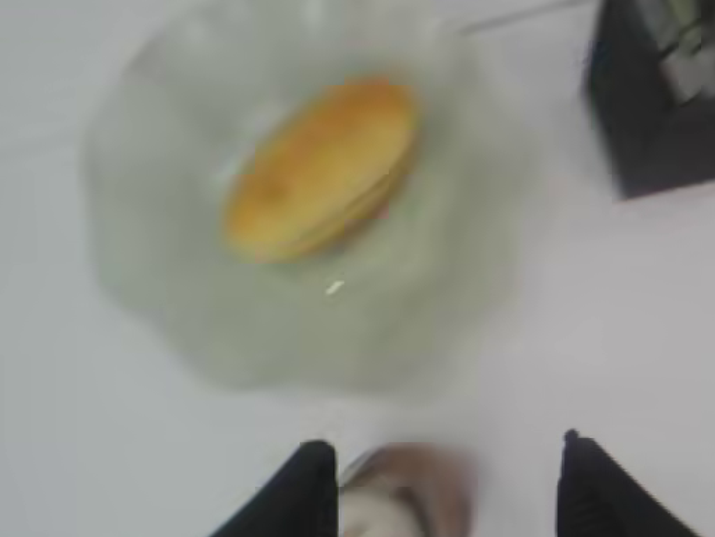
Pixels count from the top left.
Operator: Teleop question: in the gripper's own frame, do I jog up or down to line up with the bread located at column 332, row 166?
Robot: up
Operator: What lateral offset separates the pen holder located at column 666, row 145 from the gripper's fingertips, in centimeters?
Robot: right by 9.8 cm
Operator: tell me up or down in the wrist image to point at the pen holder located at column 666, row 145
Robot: up
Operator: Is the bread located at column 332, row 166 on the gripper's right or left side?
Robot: left
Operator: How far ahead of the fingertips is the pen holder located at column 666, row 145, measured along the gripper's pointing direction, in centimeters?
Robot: 20.7 cm
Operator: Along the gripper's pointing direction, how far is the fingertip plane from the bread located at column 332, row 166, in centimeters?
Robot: 19.6 cm
